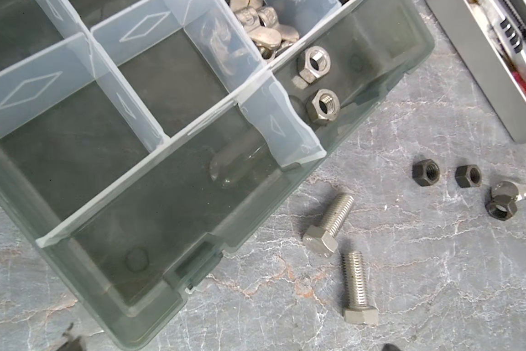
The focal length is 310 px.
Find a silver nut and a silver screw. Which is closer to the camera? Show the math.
Silver nut: pixel (313, 63), depth ≈ 25.7 cm
Silver screw: pixel (359, 314), depth ≈ 22.6 cm
Depths: 22.6 < 25.7
Closer: silver screw
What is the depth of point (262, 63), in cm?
17.9
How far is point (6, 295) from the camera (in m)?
0.174
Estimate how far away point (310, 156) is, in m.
0.197
